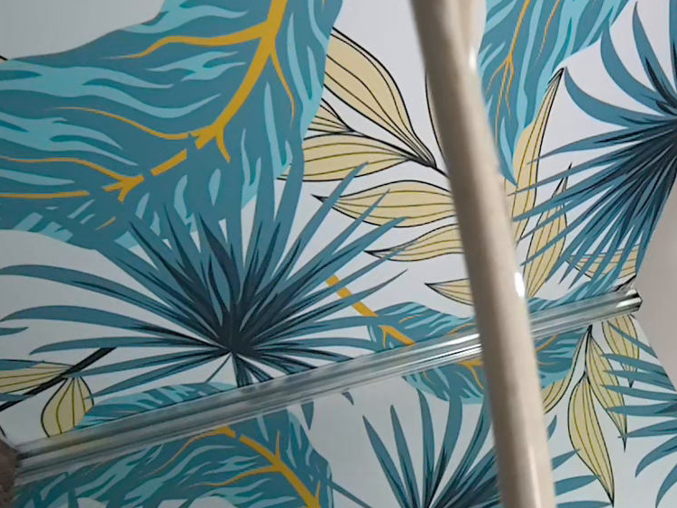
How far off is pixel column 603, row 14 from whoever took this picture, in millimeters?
Around 608 millimeters.
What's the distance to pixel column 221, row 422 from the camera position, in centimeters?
Around 98.4 centimeters.
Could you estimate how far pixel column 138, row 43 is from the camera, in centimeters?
Around 59.1 centimeters.
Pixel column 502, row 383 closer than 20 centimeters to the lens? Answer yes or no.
Yes.
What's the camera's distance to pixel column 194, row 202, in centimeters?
Around 72.2 centimeters.
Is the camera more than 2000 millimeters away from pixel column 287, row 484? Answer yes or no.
No.
